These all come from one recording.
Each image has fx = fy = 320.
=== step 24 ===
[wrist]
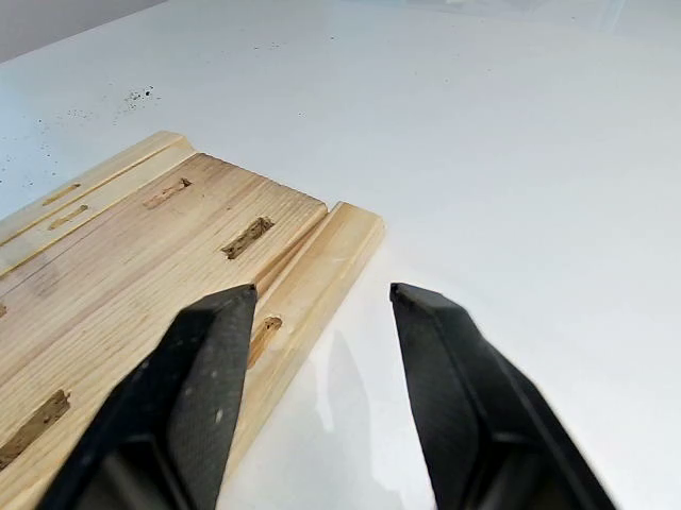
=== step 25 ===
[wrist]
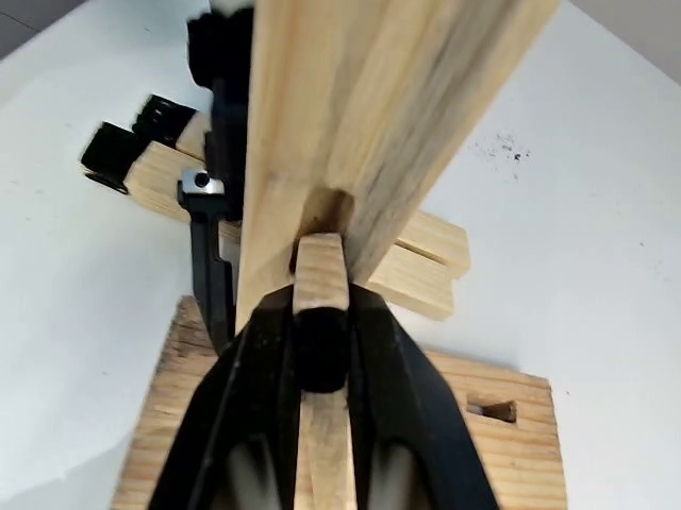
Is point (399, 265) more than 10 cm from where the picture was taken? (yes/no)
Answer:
yes
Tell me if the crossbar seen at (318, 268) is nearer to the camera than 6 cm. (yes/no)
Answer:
no
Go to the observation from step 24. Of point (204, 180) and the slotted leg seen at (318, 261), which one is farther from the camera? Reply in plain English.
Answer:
I think point (204, 180).
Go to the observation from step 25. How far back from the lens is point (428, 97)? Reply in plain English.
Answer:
Roughly 7.1 cm from the viewpoint.
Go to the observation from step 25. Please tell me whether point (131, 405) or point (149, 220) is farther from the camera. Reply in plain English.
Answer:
Point (149, 220), it's more distant.
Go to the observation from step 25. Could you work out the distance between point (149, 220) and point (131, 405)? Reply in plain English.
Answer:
It's about 10.1 cm.
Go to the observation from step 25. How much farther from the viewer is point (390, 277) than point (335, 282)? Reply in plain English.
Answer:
Point (390, 277) is 12.8 cm farther back.
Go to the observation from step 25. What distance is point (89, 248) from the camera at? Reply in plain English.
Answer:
That's 17.3 cm.
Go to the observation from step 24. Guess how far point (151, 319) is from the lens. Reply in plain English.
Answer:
Approximately 16.2 cm.
